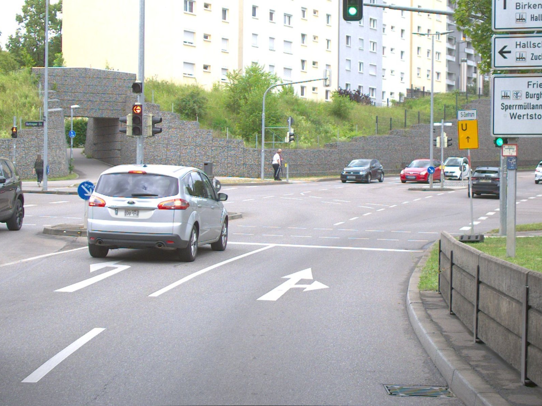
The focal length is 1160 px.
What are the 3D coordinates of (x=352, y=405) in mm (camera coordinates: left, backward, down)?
(-576, -8249, 1426)

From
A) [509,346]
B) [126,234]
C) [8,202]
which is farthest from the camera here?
[8,202]

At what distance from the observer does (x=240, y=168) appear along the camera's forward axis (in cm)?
7045

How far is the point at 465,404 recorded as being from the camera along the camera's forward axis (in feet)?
27.8

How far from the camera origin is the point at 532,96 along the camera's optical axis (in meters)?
18.7

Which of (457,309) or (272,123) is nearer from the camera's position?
(457,309)

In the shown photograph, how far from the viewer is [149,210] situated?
19.2m

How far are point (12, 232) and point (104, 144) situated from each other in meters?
53.1

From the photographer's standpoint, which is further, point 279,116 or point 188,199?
point 279,116

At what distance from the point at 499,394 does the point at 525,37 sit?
635 inches

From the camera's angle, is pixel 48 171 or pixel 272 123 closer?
pixel 48 171

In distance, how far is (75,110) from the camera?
237ft

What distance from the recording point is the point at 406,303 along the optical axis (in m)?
14.6

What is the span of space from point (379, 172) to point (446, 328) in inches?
2308

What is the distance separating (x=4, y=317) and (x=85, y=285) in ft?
11.6

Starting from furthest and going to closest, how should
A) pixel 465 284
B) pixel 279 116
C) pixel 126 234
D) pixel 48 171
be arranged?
pixel 279 116
pixel 48 171
pixel 126 234
pixel 465 284

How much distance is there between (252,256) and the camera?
21.8m

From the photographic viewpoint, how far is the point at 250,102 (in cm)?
7845

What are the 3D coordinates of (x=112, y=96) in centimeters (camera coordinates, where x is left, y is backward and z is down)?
(1004, -7353, -671)

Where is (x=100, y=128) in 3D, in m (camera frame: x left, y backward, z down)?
(11.70, -79.41, -5.06)

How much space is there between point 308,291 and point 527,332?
24.6 feet

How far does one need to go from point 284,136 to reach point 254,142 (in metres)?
3.85

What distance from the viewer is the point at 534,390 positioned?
8096 millimetres
